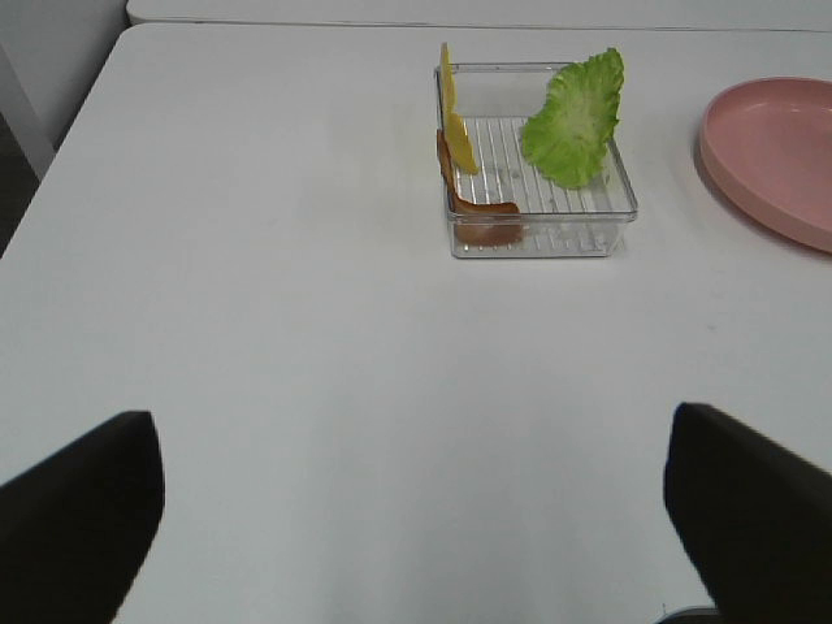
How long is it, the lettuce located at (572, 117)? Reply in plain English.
The maximum extent of the lettuce located at (572, 117) is roughly 10.0 centimetres.
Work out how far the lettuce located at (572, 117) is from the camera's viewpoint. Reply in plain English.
The lettuce located at (572, 117) appears at a camera distance of 51.1 centimetres.
